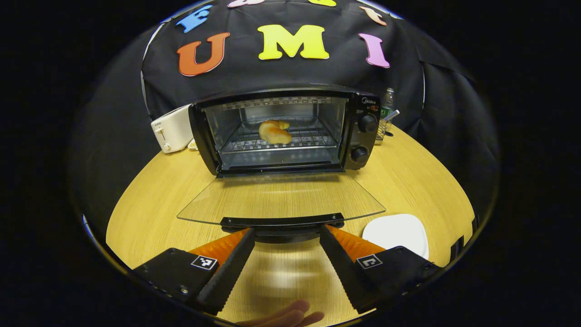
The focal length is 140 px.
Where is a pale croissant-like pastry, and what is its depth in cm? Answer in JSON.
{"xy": [273, 133], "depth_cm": 27.6}
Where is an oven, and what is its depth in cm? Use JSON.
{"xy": [327, 153], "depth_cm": 28.7}
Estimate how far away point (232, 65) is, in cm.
46.1
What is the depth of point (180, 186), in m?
0.277
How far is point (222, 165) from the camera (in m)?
0.279
